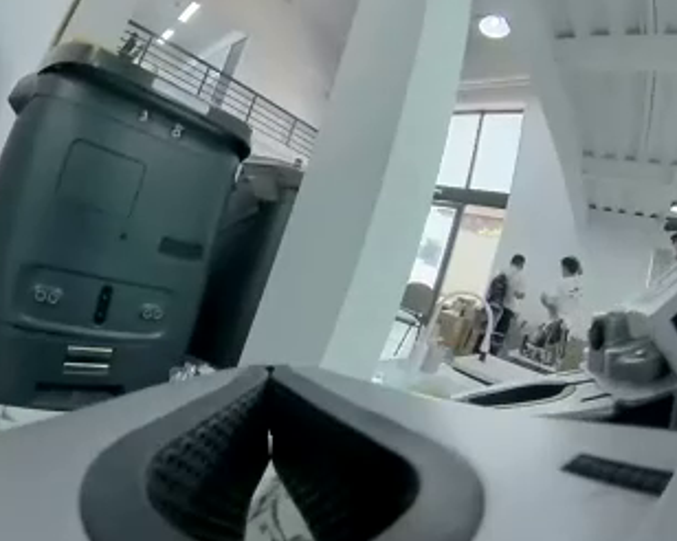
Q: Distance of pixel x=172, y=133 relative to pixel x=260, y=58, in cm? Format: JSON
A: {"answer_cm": 520.7}
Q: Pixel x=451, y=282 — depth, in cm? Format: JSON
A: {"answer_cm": 621.8}
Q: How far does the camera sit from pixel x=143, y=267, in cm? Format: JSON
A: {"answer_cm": 63.3}
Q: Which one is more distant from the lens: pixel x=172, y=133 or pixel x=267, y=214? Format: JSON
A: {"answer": "pixel x=267, y=214"}
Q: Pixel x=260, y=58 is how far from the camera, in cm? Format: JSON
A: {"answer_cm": 462.2}
